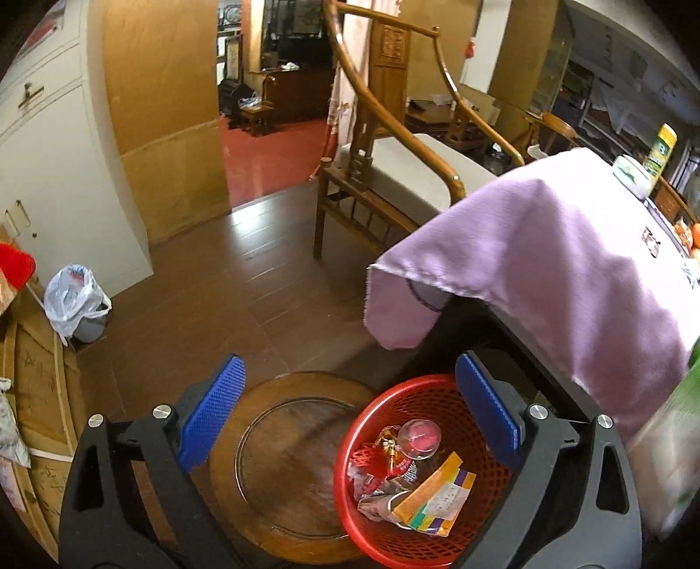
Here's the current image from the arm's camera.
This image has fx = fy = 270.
Taking the shared red basket near <419, 472> as the reference, how far behind it is point <547, 146> in depth?
=> 1343 millimetres, approximately.
quick q: point <548, 238> under 60 millimetres from the cam? (Y/N)
=> N
I'd like the distance from the camera to point <360, 247>.
=> Around 1227 millimetres.
Which sits closer to the camera, point <477, 177> or point <530, 358>, in this frame?
=> Point <530, 358> is closer.
Can you tell how far point <396, 202> is from the camera?
=> Maybe 674 millimetres.
